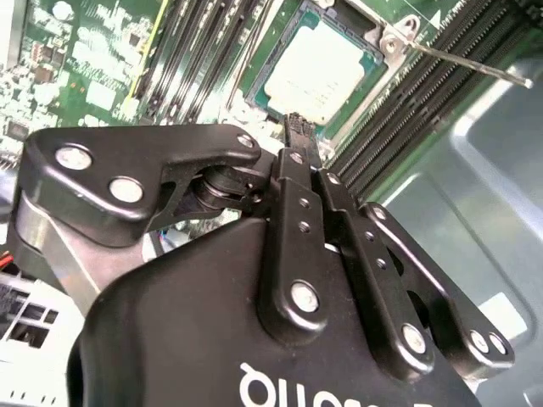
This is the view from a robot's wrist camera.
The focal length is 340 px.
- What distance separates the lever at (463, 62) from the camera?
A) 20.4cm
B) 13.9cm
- B
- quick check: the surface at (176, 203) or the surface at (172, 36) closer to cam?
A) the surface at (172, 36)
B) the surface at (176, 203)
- B
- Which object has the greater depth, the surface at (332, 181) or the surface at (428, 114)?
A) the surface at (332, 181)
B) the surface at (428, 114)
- B
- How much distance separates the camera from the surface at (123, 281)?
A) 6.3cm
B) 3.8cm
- A
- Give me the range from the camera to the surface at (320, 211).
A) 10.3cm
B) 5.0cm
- A
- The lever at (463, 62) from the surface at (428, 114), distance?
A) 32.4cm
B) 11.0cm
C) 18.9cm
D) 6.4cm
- D
